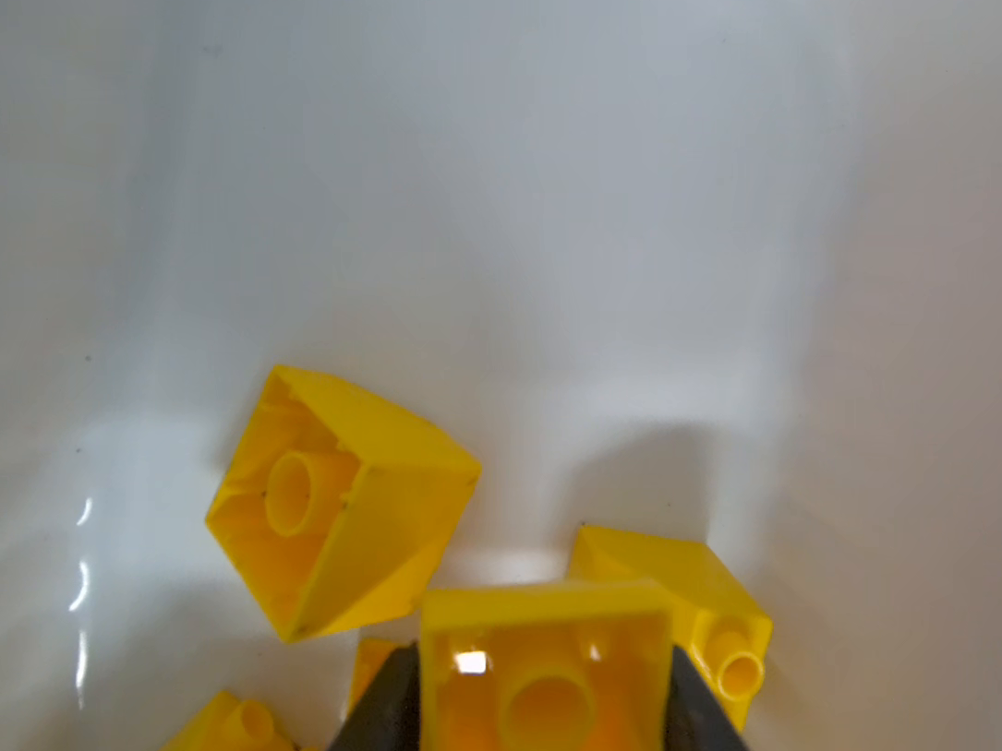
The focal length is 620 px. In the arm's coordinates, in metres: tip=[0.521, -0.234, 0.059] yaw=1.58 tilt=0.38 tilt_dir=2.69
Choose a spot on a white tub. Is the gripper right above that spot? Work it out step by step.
White tub: at (325, 114)
Spot straight below the gripper: (530, 690)
Gap right in the picture ≈ -0.031 m
Gap up in the picture ≈ 0.085 m
Picture right, in the arm's axes = (cos(yaw), sin(yaw)) = (cos(1.58), sin(1.58)) = (-0.009, 1.000)
Picture up, in the arm's axes = (-sin(yaw), cos(yaw)) = (-1.000, -0.009)
Move = gap right * picture right + gap up * picture up = -0.031 * (-0.009, 1.000) + 0.085 * (-1.000, -0.009) = (-0.085, -0.032) m
Target = tip + move = (0.521, -0.234) + (-0.085, -0.032) = (0.436, -0.266) m
Distance to move = sqrt((-0.085)^2 + (-0.032)^2) = 0.091 m
Lined up (within 0.02 m)? 0.091 >= 0.02, so no
